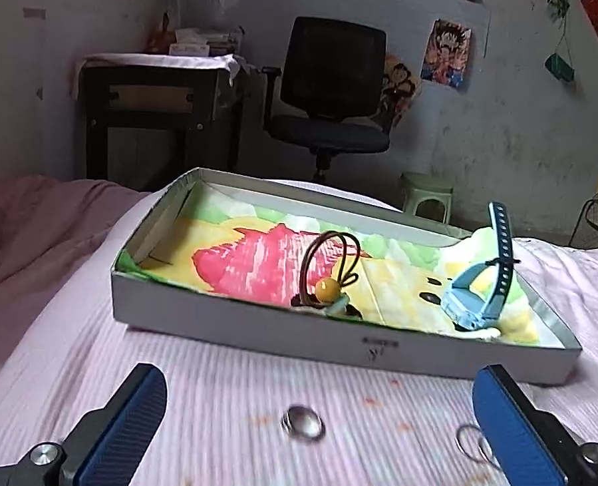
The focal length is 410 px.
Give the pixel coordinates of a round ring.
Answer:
(304,422)

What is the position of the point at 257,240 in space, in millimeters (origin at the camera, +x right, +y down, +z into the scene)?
(-39, -2, 384)

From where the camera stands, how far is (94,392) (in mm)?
189

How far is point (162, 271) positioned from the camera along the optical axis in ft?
0.935

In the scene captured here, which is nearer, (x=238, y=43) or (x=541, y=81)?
(x=238, y=43)

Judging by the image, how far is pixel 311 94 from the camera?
5.956ft

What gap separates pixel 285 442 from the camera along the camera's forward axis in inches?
7.01

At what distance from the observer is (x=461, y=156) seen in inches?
87.65

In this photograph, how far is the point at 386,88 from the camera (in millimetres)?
2059

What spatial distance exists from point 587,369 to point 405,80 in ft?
6.655

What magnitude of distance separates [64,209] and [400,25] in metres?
1.925

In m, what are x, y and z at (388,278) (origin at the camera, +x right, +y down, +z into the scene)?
(0.082, 0.033, 0.373)

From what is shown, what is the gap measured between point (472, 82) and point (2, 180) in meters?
2.236

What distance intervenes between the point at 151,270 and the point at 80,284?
83mm

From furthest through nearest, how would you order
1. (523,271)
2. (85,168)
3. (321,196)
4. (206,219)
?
(85,168) → (523,271) → (321,196) → (206,219)

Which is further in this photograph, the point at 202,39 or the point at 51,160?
the point at 202,39

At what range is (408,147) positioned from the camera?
7.193ft

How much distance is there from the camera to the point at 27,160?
750 mm
